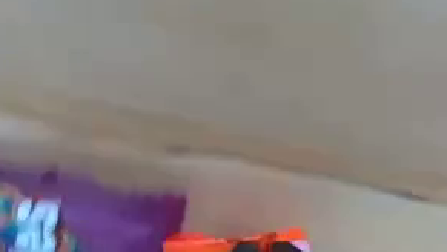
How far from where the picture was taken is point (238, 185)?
12.6cm

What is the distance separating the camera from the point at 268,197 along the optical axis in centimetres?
12.8

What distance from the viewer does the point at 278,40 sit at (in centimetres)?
10.4

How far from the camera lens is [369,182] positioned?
0.123m

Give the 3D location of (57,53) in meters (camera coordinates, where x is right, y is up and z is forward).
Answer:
(-0.035, 0.015, 0.107)

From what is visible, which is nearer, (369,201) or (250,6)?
(250,6)

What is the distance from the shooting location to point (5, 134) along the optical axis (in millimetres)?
119

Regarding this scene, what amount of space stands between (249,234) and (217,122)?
3.7 cm

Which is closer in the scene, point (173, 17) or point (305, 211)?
point (173, 17)

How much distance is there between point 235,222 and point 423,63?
61 mm

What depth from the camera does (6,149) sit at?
0.400 feet

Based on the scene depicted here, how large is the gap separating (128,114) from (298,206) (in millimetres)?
50

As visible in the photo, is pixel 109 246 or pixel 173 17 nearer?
pixel 173 17

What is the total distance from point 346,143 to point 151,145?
0.046m

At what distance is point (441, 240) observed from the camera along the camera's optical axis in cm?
13.4

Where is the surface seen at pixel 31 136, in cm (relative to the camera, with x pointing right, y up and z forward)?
(-4.6, -0.3, 11.9)

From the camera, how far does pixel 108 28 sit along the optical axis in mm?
103

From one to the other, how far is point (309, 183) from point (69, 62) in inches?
2.48

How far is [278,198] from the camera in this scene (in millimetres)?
127

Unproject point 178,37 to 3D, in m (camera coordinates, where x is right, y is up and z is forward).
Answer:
(-0.009, 0.018, 0.104)

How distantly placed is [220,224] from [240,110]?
3.7 centimetres
